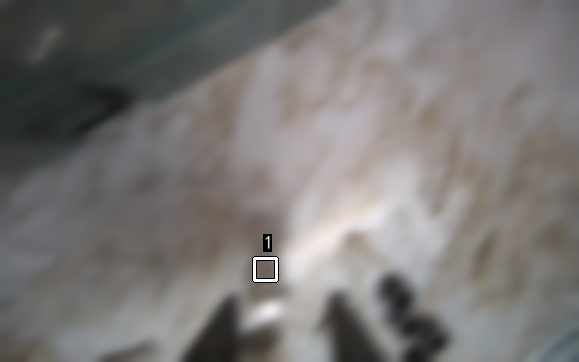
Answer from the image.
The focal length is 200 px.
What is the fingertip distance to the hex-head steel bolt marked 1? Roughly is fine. approx. 29 mm
